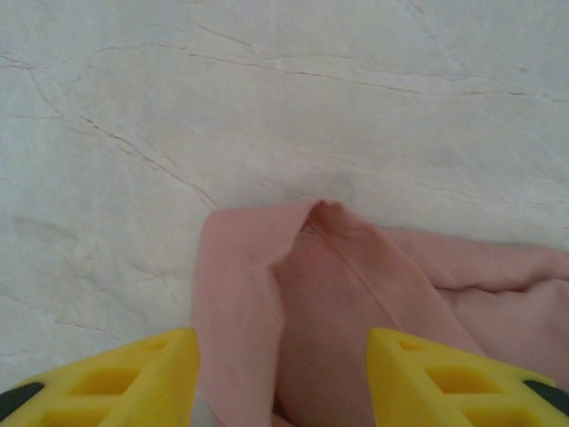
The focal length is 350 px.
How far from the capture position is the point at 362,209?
0.458 feet

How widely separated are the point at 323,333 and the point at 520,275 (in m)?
0.078

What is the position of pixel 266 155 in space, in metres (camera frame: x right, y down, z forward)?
(-0.005, -0.024, 0.143)

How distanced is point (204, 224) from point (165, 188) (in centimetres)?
2.3

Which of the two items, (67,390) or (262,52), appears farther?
(262,52)

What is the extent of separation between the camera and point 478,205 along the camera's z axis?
135 mm

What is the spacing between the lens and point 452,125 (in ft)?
0.441

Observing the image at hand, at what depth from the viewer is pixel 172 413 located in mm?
73

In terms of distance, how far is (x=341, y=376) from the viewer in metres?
0.142

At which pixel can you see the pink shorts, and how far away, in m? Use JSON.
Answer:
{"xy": [311, 294], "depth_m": 0.142}

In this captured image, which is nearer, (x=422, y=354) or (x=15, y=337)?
(x=422, y=354)

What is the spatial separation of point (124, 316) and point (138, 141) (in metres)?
0.076

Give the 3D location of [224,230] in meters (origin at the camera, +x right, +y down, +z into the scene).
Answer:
(-0.021, 0.006, 0.132)

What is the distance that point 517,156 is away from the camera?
13.3 centimetres

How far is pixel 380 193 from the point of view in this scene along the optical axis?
139 mm

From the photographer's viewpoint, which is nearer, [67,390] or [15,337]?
[67,390]

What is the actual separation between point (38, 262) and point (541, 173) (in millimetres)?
213

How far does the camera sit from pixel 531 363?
12.9 centimetres
